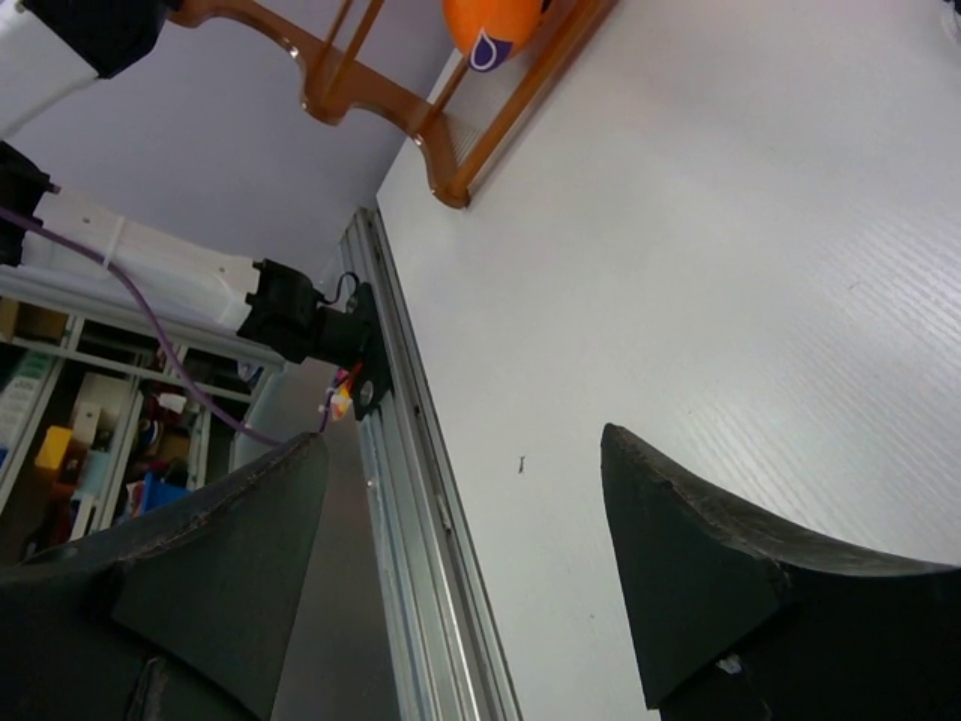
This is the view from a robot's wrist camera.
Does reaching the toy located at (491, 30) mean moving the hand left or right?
right
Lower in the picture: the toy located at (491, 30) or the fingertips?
the fingertips
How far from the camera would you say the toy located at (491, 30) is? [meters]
0.470
